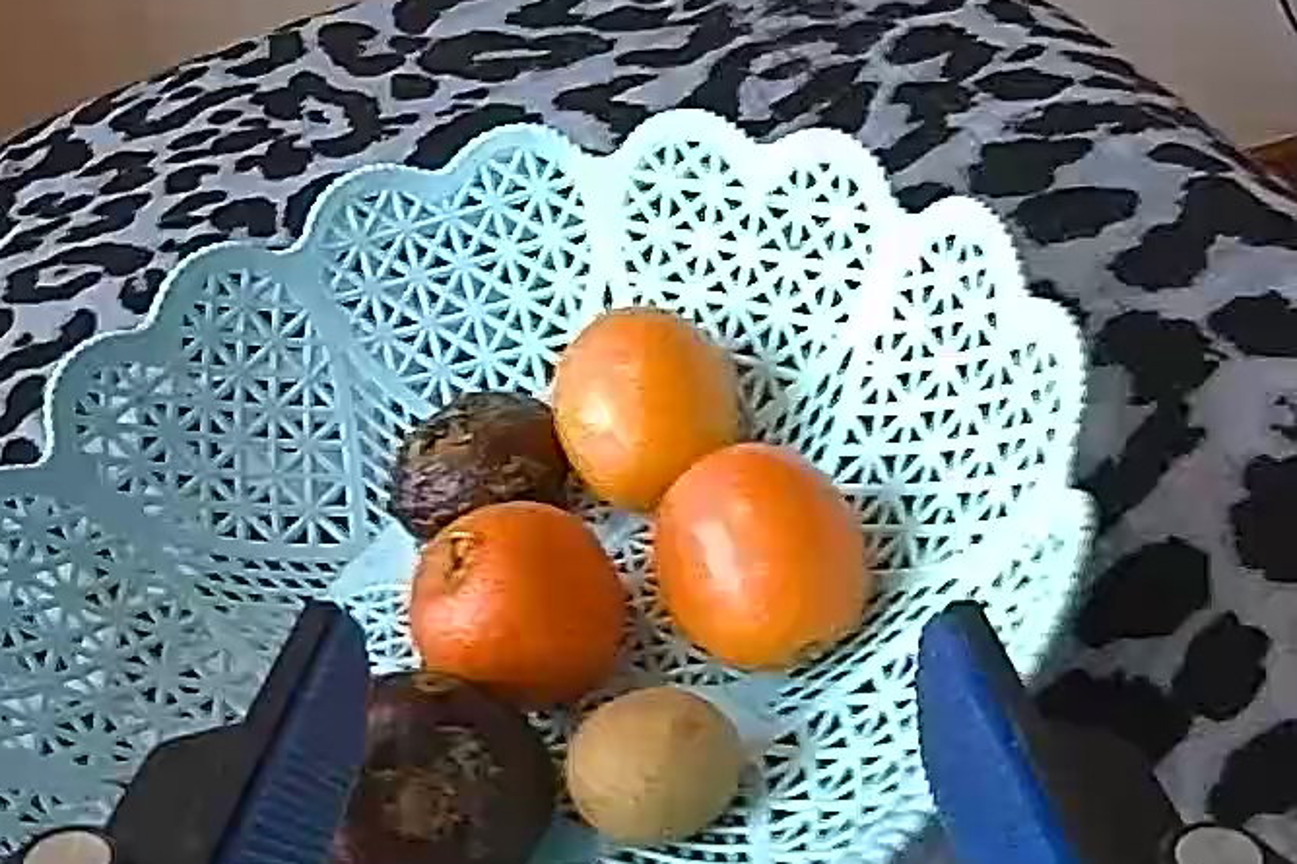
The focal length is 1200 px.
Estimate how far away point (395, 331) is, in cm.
28.7
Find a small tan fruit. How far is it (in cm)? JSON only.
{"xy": [661, 752], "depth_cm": 17.9}
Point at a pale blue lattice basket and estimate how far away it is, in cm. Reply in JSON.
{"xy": [208, 490], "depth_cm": 26.1}
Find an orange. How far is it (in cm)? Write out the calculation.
Location: (509, 595)
Opposite edges: (418, 557), (619, 639)
Span in the image = sqrt((619 - 418)^2 + (639 - 557)^2) = 217 px
Real span ≈ 3.8 cm
Distance from the camera = focal length * real span / span in the image = 1200 * 3.8 / 217 = 21.0 cm
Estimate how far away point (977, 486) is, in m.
0.20
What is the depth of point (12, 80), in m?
1.27
